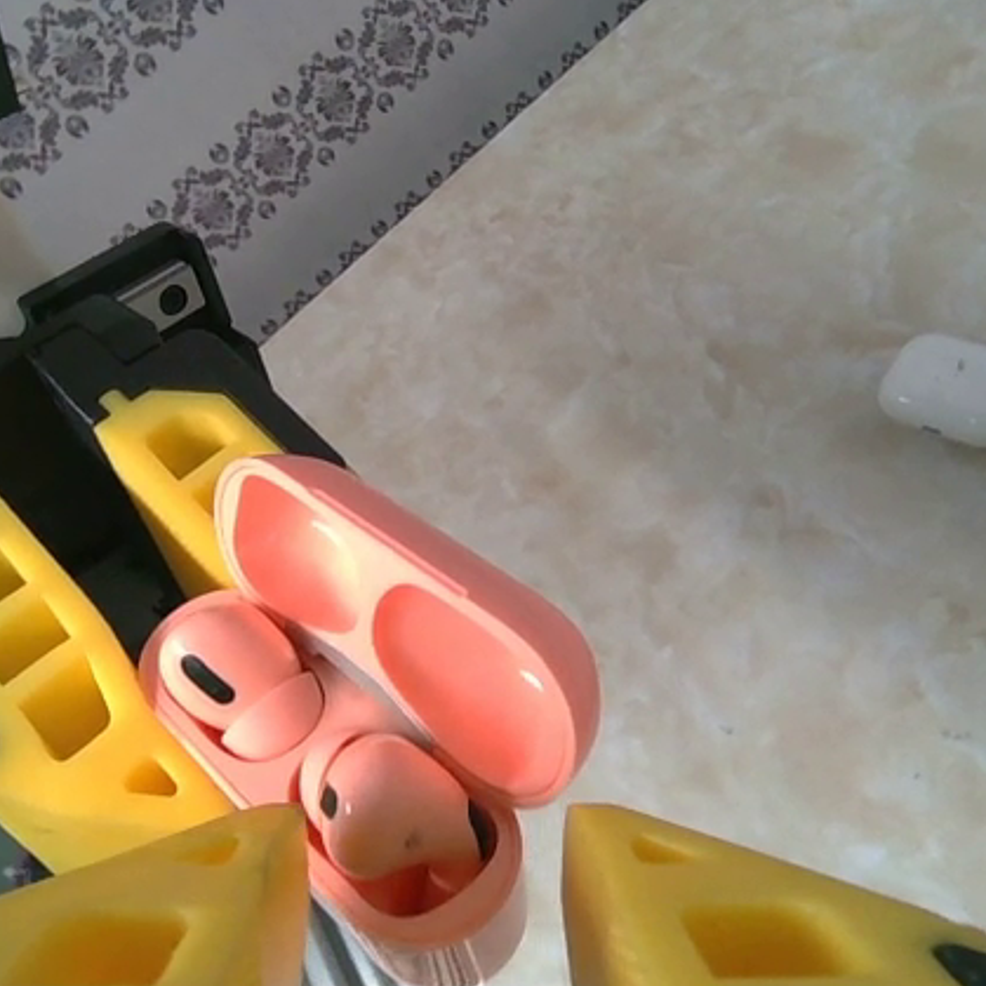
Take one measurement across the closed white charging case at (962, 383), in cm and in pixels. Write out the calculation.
True span ≈ 4.2 cm
Edges: (945, 436), (976, 345)
Apparent span = √((976 − 945)² + (436 − 345)²) = 96 px
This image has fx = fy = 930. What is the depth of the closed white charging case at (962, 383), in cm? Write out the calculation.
Distance from the camera = focal length × true span ÷ apparent span = 930 × 4.2 ÷ 96 = 40.7 cm
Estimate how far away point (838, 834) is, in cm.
34.7
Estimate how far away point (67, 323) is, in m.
0.153
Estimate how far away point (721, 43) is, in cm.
60.5
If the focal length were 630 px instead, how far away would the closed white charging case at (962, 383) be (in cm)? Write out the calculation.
Distance from the camera = focal length × true span ÷ apparent span = 630 × 4.2 ÷ 96 = 27.6 cm
